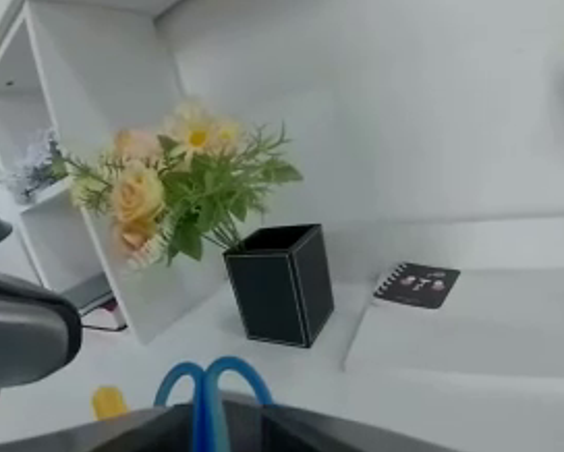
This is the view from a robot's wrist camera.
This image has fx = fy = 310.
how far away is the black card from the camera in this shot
388 millimetres.

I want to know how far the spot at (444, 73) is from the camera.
364 millimetres.

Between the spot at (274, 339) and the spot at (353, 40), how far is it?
They're about 397 millimetres apart.

